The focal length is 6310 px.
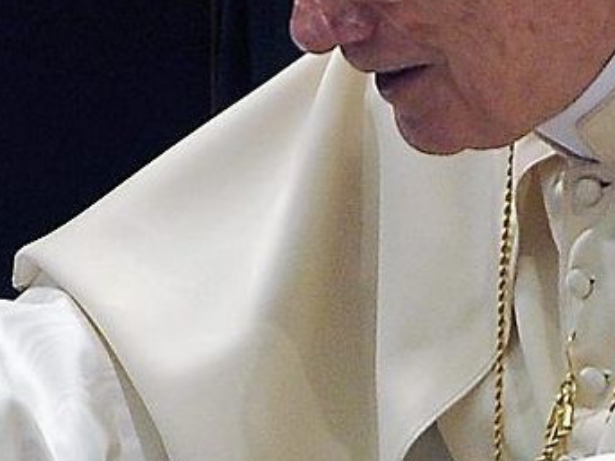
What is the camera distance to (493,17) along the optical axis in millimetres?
5684

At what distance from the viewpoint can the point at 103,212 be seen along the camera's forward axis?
6.68 metres

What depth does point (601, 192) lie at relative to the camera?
6170mm

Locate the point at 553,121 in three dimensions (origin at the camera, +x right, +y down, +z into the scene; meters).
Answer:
(0.23, -0.10, 6.01)

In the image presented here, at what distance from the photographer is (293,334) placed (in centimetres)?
645

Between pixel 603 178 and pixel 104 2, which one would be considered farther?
pixel 104 2

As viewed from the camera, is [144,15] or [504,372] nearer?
[504,372]

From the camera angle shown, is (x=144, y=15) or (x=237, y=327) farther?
(x=144, y=15)

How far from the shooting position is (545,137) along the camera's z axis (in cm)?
614

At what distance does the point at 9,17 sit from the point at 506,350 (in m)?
1.75

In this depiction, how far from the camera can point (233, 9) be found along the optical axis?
7.72 m

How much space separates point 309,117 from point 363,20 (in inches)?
39.3

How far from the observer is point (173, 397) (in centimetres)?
621

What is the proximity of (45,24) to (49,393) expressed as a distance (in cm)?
173

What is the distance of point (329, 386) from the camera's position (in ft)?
21.3

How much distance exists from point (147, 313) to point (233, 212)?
0.28m

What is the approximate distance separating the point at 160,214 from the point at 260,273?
258 millimetres

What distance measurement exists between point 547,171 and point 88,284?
0.50 metres

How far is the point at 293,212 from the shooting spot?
655cm

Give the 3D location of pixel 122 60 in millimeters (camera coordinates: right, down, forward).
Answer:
(-230, -212, 7863)

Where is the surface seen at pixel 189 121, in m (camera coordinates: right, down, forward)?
(-0.15, -0.14, 7.87)
